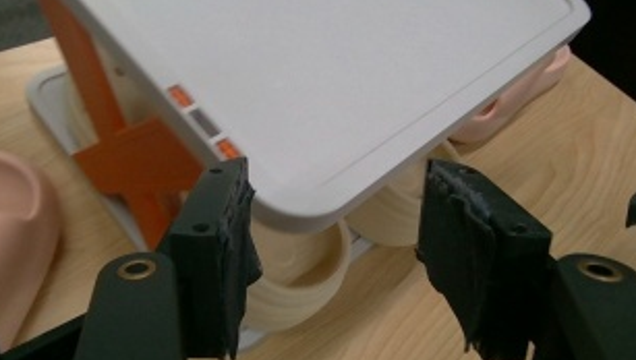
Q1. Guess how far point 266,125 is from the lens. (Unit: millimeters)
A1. 154

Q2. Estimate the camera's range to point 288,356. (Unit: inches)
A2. 10.8

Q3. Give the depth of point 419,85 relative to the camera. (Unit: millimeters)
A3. 187

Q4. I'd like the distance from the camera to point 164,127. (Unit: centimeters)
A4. 16.6

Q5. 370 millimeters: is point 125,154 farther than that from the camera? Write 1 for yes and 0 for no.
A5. 0

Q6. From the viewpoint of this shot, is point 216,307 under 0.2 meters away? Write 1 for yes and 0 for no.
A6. 1

